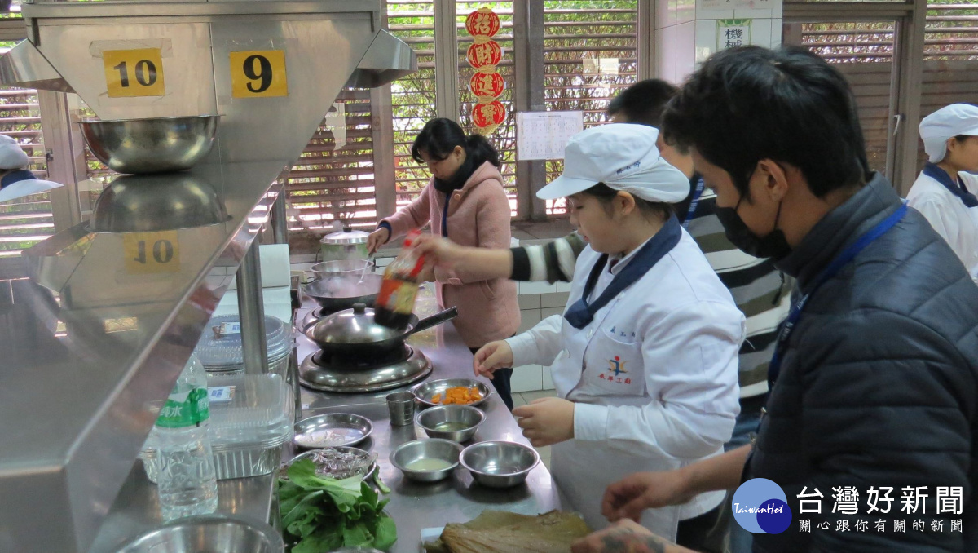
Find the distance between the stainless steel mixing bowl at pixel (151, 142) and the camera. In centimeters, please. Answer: 163.8 cm
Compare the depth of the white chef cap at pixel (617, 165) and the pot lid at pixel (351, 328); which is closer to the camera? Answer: the white chef cap
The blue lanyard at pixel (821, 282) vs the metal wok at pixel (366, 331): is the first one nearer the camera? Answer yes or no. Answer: yes
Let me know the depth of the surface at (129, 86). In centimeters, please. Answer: 199.7 cm
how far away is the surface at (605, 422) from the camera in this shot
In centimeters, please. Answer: 191.1 cm
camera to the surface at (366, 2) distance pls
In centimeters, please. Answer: 205.7 cm
